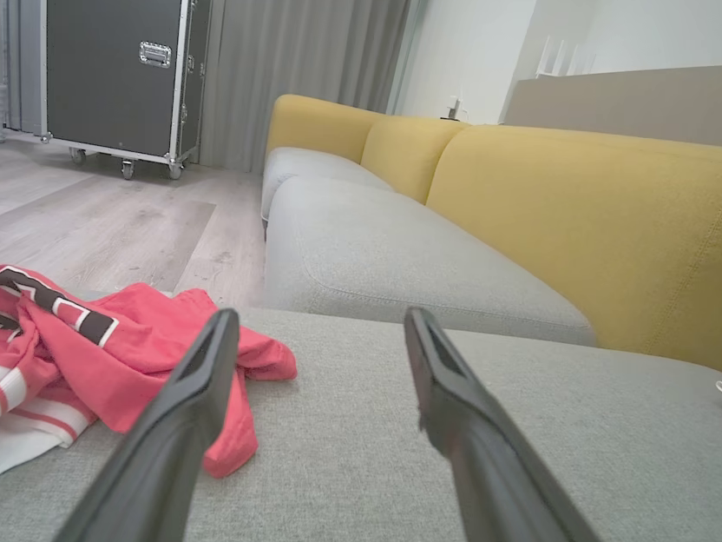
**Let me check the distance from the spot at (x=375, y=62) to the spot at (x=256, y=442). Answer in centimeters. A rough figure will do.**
approx. 377 centimeters

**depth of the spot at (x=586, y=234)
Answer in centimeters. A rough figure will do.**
approx. 92 centimeters

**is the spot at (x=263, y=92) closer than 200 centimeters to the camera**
no

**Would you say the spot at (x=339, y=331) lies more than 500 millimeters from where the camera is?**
no

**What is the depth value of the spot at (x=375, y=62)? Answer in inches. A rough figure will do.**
approx. 139 inches

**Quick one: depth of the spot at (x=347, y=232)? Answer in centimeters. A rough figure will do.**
approx. 88 centimeters

